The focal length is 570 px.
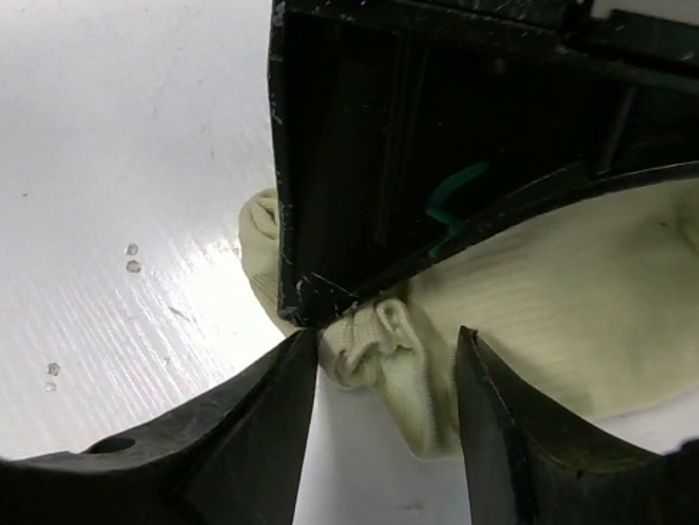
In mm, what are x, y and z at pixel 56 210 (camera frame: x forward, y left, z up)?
(183, 90, 16)

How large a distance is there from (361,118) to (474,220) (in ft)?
0.10

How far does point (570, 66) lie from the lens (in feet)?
0.28

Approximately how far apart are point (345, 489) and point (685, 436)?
9.3 centimetres

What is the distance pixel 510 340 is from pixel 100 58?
0.15 m

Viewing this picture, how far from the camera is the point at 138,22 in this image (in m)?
0.19

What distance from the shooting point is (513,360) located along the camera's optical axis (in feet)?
0.48

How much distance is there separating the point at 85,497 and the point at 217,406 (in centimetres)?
4.7

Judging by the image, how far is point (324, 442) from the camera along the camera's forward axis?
0.16 m

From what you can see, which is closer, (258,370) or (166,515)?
(166,515)

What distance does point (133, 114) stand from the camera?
0.599ft

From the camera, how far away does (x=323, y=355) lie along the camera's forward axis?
15.4 centimetres

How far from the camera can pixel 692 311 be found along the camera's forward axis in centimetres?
13.8

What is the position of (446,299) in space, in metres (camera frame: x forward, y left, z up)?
(0.152, -0.026, -0.010)

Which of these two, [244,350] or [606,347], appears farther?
[244,350]

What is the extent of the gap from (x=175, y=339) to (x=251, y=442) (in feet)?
0.28

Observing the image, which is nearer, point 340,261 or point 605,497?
point 605,497

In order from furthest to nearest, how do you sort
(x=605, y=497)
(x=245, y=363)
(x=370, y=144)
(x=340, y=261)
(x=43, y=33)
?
(x=43, y=33) > (x=245, y=363) > (x=340, y=261) > (x=370, y=144) > (x=605, y=497)

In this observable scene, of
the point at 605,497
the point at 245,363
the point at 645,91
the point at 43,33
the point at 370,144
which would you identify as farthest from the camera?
the point at 43,33

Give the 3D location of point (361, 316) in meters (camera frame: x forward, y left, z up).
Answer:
(0.148, -0.003, -0.014)

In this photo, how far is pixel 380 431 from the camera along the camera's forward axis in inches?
6.12

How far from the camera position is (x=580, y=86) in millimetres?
95

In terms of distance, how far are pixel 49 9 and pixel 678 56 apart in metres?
0.19
